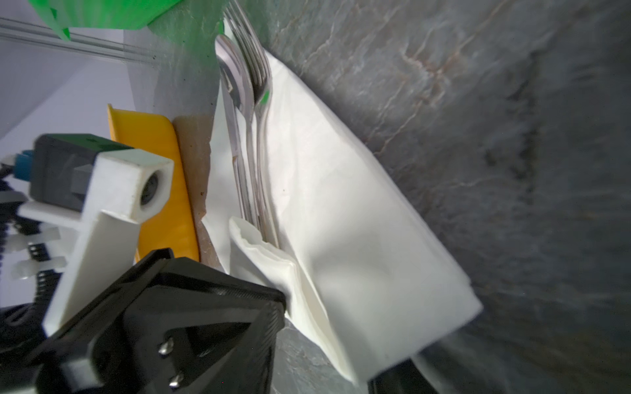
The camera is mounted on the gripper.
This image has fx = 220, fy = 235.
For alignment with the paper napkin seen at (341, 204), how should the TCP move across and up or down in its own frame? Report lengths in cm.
right 1.2 cm and up 3.7 cm

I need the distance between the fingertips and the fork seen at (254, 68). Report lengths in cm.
12.9 cm

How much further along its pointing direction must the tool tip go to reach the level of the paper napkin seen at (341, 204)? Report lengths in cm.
2.4 cm

